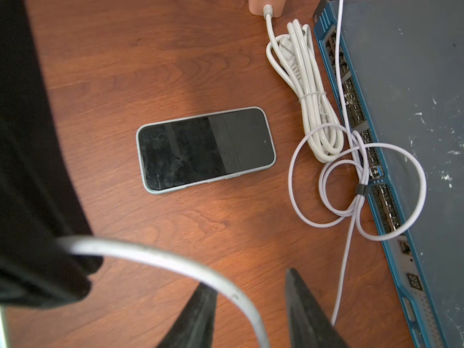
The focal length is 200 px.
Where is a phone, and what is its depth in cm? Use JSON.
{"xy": [201, 149], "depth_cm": 22.2}
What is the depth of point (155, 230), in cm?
20.6
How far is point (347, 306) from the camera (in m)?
0.23
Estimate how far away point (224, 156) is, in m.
0.23
